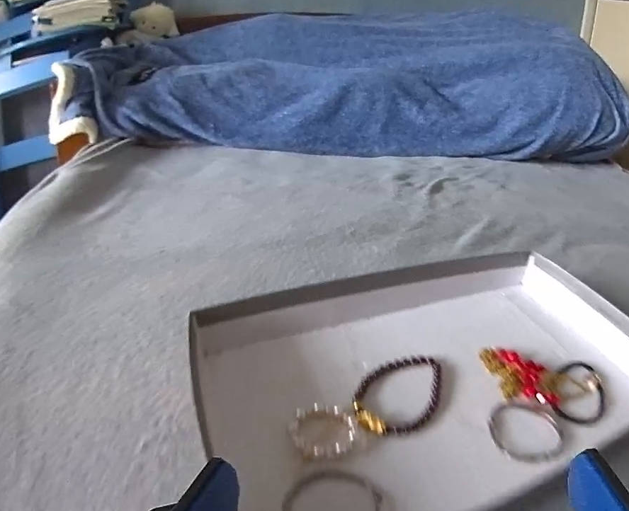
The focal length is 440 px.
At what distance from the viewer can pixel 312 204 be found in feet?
1.83

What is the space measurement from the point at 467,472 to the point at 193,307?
0.25m

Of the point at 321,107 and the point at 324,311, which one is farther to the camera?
the point at 321,107

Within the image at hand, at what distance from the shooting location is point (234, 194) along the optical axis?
1.959ft

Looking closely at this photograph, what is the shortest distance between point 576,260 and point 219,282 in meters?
0.39

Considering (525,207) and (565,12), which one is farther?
(565,12)

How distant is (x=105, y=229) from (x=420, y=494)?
1.544ft

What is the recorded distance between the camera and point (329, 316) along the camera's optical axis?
0.31m

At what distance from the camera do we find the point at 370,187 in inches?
24.45

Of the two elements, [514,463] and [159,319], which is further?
[159,319]

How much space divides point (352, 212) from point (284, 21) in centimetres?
83.2

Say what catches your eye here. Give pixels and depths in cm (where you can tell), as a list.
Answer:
- grey bedspread (71, 369): 27.8 cm
- dark bead bracelet (405, 393)
- shallow white tray (611, 325): 27.4 cm
- pearl bracelet (321, 433)
- thin silver bangle (331, 510)

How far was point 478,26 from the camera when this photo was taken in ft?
3.52

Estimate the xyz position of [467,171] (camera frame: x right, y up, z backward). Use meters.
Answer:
(0.278, 0.165, -0.774)

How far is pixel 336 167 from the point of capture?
2.440 ft

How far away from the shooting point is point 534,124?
87.0cm

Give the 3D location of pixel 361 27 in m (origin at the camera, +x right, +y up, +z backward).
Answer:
(0.094, 0.624, -1.070)

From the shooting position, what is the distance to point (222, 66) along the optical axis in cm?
93.3
